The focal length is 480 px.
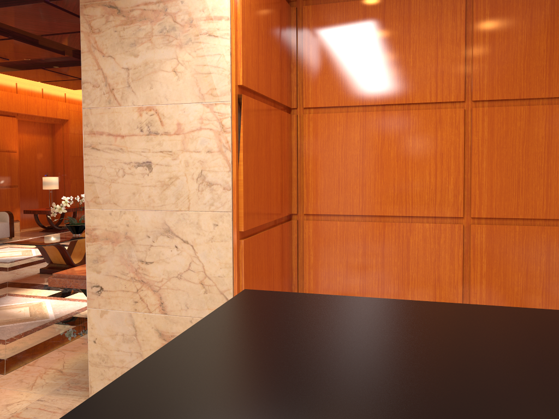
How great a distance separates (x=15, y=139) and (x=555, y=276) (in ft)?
37.0

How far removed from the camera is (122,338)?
285 cm

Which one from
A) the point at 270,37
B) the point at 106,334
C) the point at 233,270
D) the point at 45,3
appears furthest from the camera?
the point at 45,3

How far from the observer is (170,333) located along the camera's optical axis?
276cm

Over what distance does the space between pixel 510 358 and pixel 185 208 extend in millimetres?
2162

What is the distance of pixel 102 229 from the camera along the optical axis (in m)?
2.85

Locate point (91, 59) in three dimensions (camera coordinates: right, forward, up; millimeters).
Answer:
(-1098, 2825, 762)

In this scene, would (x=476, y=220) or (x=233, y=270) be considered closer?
(x=233, y=270)

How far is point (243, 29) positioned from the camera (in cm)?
263

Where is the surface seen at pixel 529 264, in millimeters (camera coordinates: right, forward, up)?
(1682, 3250, -499)

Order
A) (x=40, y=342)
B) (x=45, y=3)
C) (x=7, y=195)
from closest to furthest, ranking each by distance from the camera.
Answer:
1. (x=40, y=342)
2. (x=45, y=3)
3. (x=7, y=195)

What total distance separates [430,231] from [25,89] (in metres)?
10.9

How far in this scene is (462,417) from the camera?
55cm

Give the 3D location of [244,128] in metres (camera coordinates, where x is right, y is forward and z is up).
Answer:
(-0.19, 2.66, 0.34)

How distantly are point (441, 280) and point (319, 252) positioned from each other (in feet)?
2.91

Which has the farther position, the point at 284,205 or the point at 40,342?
the point at 40,342

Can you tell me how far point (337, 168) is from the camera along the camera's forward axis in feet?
11.7

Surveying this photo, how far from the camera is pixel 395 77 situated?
135 inches

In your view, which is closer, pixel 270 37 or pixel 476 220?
pixel 270 37

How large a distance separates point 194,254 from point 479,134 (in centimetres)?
207

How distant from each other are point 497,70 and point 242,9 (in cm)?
179

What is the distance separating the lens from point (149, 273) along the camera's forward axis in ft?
9.12

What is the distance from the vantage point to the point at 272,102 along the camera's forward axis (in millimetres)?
3265
